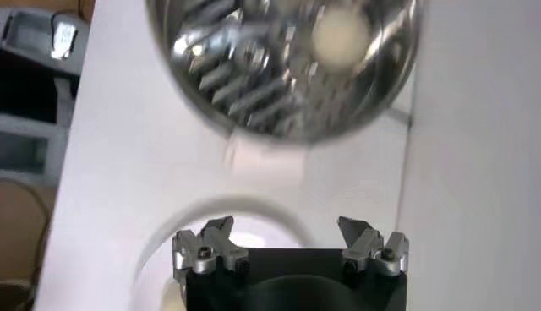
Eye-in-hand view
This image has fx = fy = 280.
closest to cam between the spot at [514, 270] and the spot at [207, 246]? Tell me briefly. The spot at [207, 246], by the look of it.
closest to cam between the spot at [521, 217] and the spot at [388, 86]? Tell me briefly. The spot at [388, 86], by the look of it.
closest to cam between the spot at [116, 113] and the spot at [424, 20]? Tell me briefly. The spot at [116, 113], by the look of it.
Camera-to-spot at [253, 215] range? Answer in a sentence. The camera is 18.9 inches from the spot at [253, 215].
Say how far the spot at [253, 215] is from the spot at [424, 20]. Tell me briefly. roughly 19.8 inches
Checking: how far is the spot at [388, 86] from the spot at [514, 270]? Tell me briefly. Around 21.3 inches, point to point.
